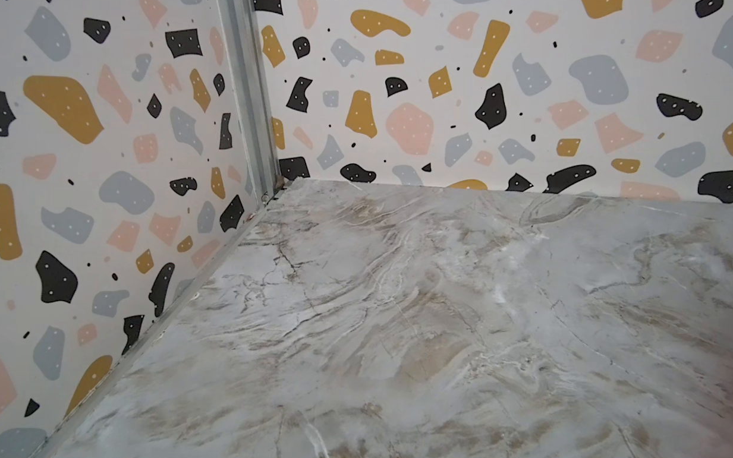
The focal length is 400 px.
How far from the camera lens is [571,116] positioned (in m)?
0.479

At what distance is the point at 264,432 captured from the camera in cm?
23.1

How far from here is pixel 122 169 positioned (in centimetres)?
35.0

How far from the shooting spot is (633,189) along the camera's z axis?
498mm

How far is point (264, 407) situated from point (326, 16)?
40.9 centimetres

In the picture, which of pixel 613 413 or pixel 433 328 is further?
pixel 433 328

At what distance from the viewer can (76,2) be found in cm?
30.7

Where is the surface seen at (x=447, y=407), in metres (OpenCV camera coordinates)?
(0.049, 0.106, 0.248)

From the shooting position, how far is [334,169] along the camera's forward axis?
22.42 inches

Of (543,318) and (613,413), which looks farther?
(543,318)

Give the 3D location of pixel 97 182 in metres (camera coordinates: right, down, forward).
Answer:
(-0.234, -0.038, 0.324)

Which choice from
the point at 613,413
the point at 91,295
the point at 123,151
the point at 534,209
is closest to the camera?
the point at 613,413

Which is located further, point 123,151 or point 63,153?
point 123,151

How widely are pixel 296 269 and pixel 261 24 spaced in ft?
0.986

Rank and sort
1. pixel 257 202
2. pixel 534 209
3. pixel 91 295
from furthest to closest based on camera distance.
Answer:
pixel 257 202 → pixel 534 209 → pixel 91 295

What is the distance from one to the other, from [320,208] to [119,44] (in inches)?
9.67

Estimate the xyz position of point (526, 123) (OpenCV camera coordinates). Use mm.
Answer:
(174, -105, 492)

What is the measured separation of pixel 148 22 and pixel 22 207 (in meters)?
0.204

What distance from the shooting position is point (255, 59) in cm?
50.5

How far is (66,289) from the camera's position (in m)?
0.295

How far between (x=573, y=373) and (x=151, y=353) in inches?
11.96

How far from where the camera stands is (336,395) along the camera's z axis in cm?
25.5

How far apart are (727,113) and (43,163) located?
0.612 metres
